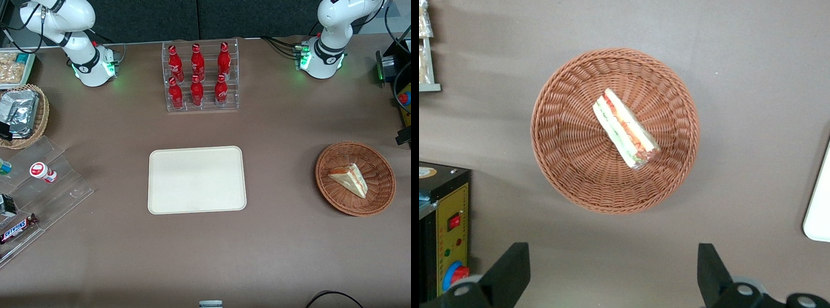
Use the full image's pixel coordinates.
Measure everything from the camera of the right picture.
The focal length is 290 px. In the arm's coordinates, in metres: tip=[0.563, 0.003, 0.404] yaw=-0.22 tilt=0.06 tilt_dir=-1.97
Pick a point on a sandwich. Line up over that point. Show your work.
Sandwich: at (625, 129)
Where the gripper would land: (629, 148)
Error right in the image: about -0.007 m
Error up in the image: about 0.026 m
Image right, in the arm's axes = (cos(yaw), sin(yaw)) = (cos(-0.22), sin(-0.22)) = (0.976, -0.218)
Image up, in the arm's axes = (-sin(yaw), cos(yaw)) = (0.218, 0.976)
Move = error right * image right + error up * image up = -0.007 * (0.976, -0.218) + 0.026 * (0.218, 0.976) = (-0.001, 0.027) m
New position = tip + move = (0.563, 0.003) + (-0.001, 0.027) = (0.562, 0.030) m
Length of the move = sqrt((-0.001)^2 + 0.027^2) = 0.027 m
Already lined up (within 0.02 m)? 0.027 >= 0.02, so no
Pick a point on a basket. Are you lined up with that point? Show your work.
Basket: at (572, 159)
Where the gripper would land: (629, 148)
Error right in the image: about -0.115 m
Error up in the image: about -0.042 m
Image right, in the arm's axes = (cos(yaw), sin(yaw)) = (cos(-0.22), sin(-0.22)) = (0.976, -0.218)
Image up, in the arm's axes = (-sin(yaw), cos(yaw)) = (0.218, 0.976)
Move = error right * image right + error up * image up = -0.115 * (0.976, -0.218) + (-0.042) * (0.218, 0.976) = (-0.121, -0.016) m
New position = tip + move = (0.563, 0.003) + (-0.121, -0.016) = (0.442, -0.013) m
Length of the move = sqrt((-0.121)^2 + (-0.016)^2) = 0.122 m
Lined up (within 0.02 m)? 0.122 >= 0.02, so no
